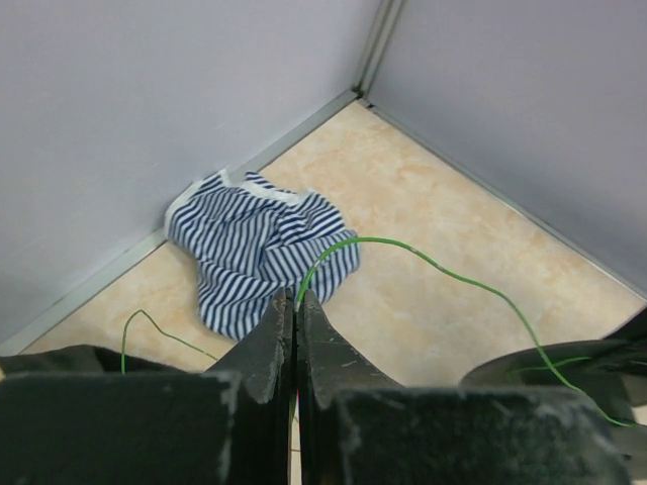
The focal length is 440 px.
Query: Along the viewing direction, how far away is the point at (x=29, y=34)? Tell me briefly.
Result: The point at (x=29, y=34) lies at roughly 11.7in from the camera.
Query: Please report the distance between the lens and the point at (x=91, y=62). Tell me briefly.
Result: From where the picture was taken, the point at (x=91, y=62) is about 13.9in away.
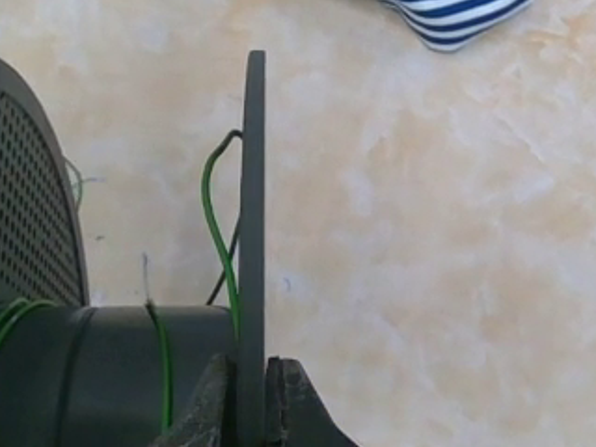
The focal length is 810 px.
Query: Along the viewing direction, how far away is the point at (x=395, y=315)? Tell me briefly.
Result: The point at (x=395, y=315) lies at roughly 15.1in from the camera.
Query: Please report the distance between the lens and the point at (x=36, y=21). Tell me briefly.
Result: From where the picture was taken, the point at (x=36, y=21) is about 15.8in away.
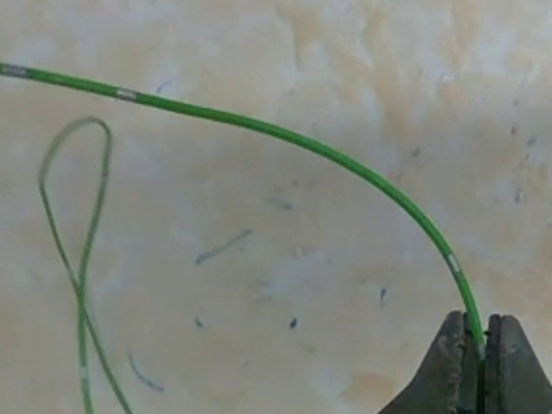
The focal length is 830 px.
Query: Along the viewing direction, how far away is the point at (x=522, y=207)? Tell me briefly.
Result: The point at (x=522, y=207) lies at roughly 11.5in from the camera.
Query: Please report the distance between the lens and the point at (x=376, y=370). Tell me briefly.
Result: From where the picture was taken, the point at (x=376, y=370) is about 11.8in away.
